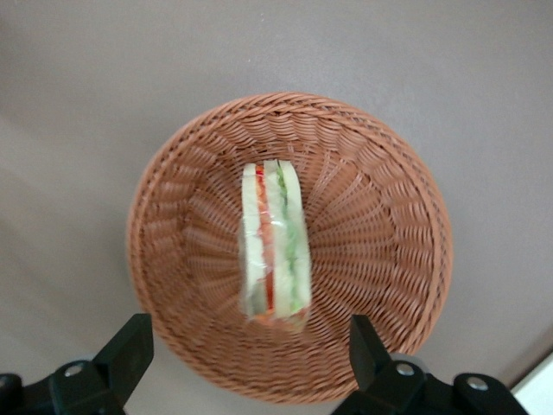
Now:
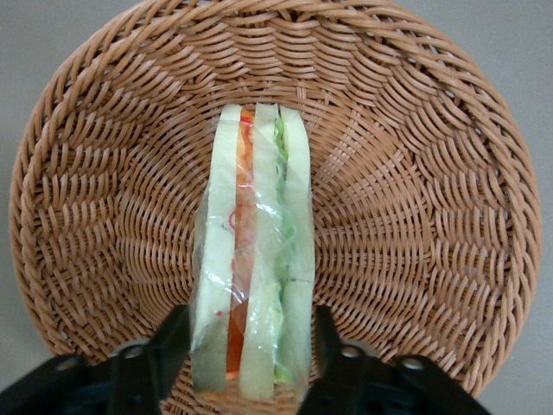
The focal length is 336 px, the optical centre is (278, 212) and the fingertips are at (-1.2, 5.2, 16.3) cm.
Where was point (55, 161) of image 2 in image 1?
[150, 214]
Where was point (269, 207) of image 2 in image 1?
[279, 222]
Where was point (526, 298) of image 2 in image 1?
[448, 256]
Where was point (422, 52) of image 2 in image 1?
[352, 123]
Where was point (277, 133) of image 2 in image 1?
[279, 178]
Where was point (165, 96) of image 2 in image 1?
[208, 164]
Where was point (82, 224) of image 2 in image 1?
[165, 251]
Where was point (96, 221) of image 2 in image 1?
[173, 249]
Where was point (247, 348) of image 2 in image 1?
[275, 294]
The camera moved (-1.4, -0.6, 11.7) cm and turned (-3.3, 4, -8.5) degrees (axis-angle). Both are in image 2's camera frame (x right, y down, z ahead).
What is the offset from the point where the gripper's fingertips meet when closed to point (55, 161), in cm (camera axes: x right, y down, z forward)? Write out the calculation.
In image 1: (150, 214)
Lens distortion: small
Without the rotation = (150, 214) rotated by (3.3, -4, 8.5) degrees = (125, 173)
Shift in x = 125 − 55 = 70 px
Pixels from centre = 125 − 278 = -153 px
Depth = (focal length × move right − pixels from centre × move ahead) ÷ shift = (336 × (-1.4) − (-153) × 11.7) ÷ 70 = (-470.4 − (-1790.1)) ÷ 70 = 1319.7 ÷ 70 = 18.9 cm
Right of the camera ≈ -12.7 cm
Down from the camera ≈ -2.9 cm
Offset = (right, down, depth) − fingertips = (-12.7, -2.9, 18.9) − (-1.2, 5.2, 16.3) = (-11.5, -8.1, 2.6) cm
Between the fingers? no
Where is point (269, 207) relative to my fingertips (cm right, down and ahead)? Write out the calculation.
In image 1: (279, 222)
Lens distortion: small, but there's too little parallax to triangulate reliably
Estimated depth ≈ 15.1 cm
Right of the camera = (x − centre x) × depth ÷ focal length = (269 − 278) × 15.1 ÷ 336 = -0.4 cm
Down from the camera = (y − centre y) × depth ÷ focal length = (207 − 212) × 15.1 ÷ 336 = -0.2 cm
Offset = (right, down, depth) − fingertips = (-0.4, -0.2, 15.1) − (-1.2, 5.2, 16.3) = (0.8, -5.4, -1.2) cm
Between the fingers? no
